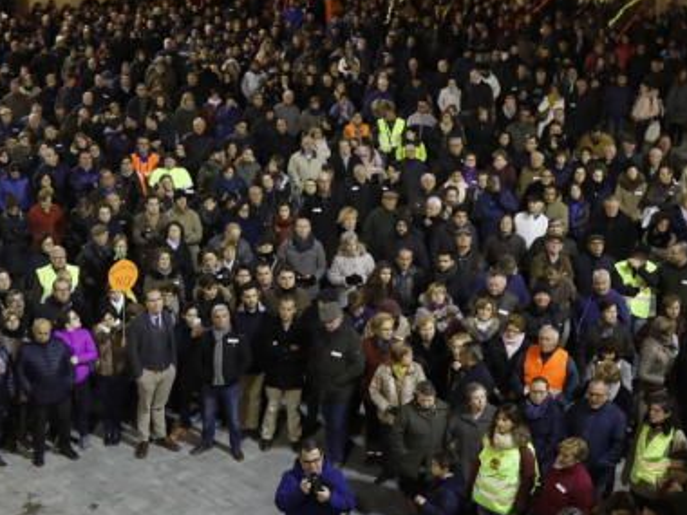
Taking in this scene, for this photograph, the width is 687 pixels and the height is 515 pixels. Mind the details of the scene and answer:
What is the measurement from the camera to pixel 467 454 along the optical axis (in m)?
10.8

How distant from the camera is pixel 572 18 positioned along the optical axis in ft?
101

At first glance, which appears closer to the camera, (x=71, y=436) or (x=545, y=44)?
(x=71, y=436)

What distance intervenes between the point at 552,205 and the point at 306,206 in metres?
2.92

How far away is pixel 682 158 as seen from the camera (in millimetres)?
22148

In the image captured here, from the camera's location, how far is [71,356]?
496 inches

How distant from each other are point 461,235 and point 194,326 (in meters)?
3.15

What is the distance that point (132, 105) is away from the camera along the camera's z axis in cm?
2196

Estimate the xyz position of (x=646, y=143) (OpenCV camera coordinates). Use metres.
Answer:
(4.11, -1.54, 18.80)

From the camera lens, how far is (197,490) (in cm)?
1246

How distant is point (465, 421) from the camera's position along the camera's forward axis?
1084 centimetres

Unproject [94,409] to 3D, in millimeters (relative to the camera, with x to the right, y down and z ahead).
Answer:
(-2598, 1588, 13367)

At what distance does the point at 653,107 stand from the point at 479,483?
14.7m

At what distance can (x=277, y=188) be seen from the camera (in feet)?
54.1

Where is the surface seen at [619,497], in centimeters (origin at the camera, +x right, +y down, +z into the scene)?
(196, 174, 962)

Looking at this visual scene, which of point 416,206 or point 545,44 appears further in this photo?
point 545,44

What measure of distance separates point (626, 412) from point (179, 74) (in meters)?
14.8

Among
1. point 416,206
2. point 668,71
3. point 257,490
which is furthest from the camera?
point 668,71

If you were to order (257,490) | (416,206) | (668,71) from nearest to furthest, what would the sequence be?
(257,490), (416,206), (668,71)

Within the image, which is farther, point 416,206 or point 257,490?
point 416,206

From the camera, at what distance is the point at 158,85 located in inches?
925

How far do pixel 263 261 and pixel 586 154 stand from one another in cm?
581

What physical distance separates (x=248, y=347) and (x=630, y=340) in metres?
3.60
